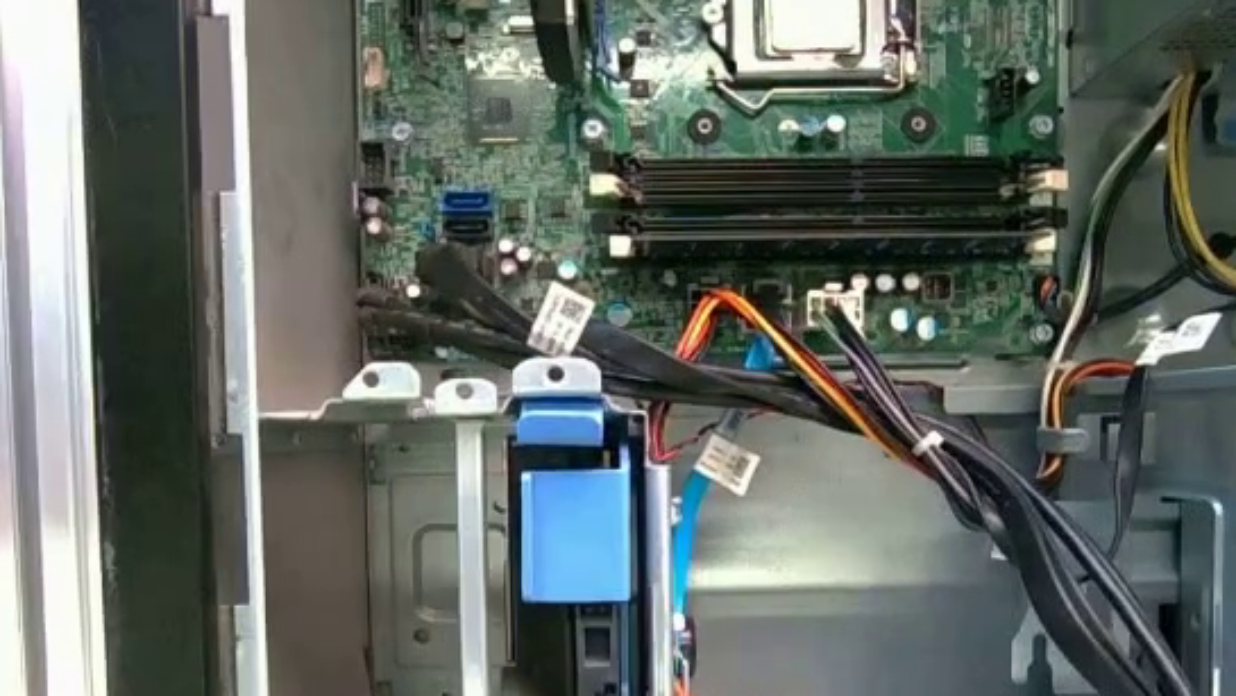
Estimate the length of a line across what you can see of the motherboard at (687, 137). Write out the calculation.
Actual size ≈ 24.4 cm
Edge pixels: (359, 137), (1057, 137)
Apparent size = 1057 − 359 = 698 px
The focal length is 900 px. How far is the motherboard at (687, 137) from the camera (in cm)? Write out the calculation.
Distance = focal length × actual size / apparent size = 900 × 24.4 / 698 = 31.5 cm
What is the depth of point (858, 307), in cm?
29.3
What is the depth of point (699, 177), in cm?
30.6
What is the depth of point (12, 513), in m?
0.33
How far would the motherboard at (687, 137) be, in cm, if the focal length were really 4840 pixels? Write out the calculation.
Distance = focal length × actual size / apparent size = 4840 × 24.4 / 698 = 169.2 cm
